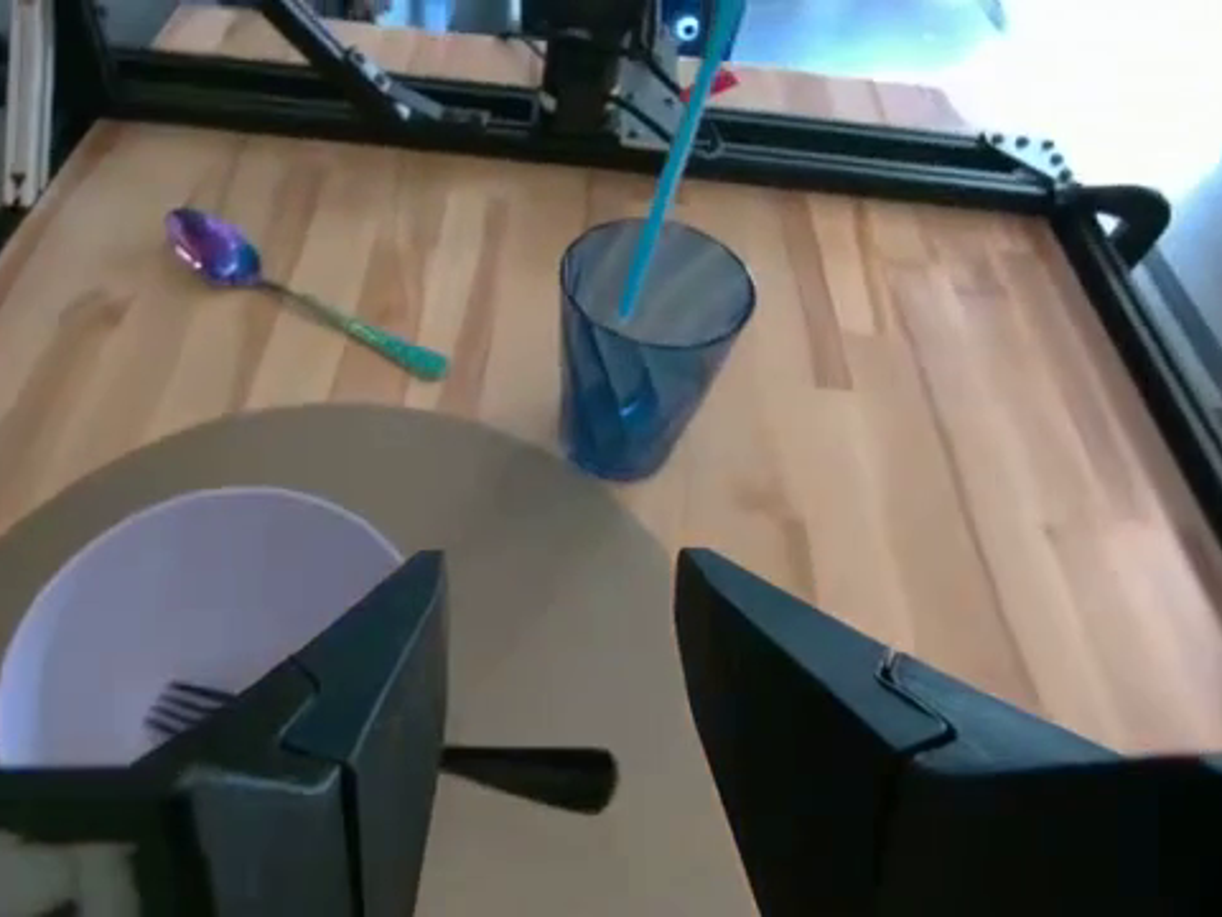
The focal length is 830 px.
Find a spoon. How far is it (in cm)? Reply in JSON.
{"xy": [215, 250], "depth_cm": 50.6}
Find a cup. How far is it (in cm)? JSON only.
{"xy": [645, 357], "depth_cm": 35.6}
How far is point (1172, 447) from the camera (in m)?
0.481
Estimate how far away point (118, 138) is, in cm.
60.6
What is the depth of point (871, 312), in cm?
53.9
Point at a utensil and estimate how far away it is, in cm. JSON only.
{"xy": [566, 778], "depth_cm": 23.3}
